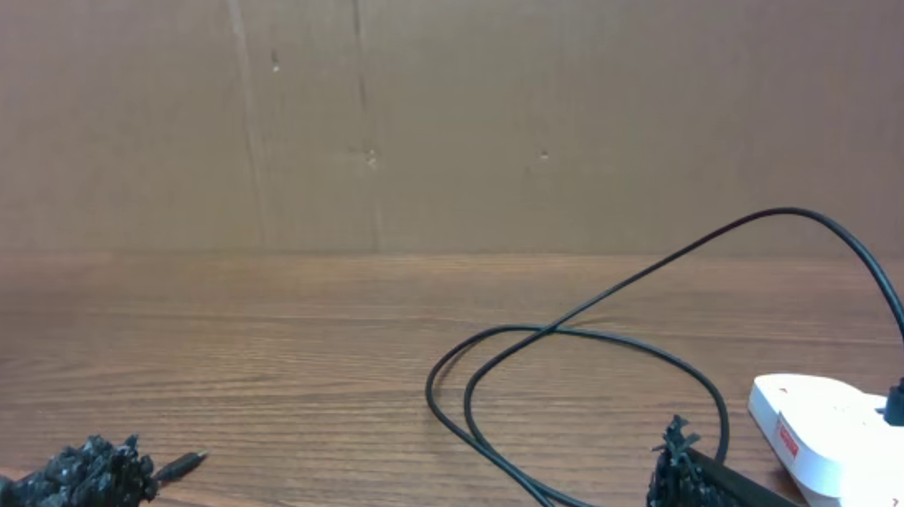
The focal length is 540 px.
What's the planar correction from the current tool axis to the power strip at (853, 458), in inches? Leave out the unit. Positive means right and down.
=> (8.6, 4.5)
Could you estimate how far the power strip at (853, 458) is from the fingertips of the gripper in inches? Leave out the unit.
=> 10.9
